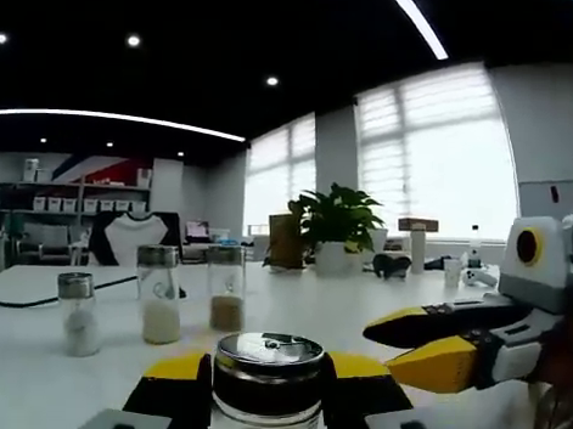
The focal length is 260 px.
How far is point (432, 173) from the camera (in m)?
2.013
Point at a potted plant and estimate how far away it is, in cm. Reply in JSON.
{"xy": [337, 220], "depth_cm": 96.3}
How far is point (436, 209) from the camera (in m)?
2.002
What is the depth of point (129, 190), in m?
4.476
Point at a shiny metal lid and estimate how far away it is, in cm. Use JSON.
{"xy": [74, 286], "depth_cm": 20.6}
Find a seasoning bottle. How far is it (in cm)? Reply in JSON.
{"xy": [158, 280], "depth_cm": 27.9}
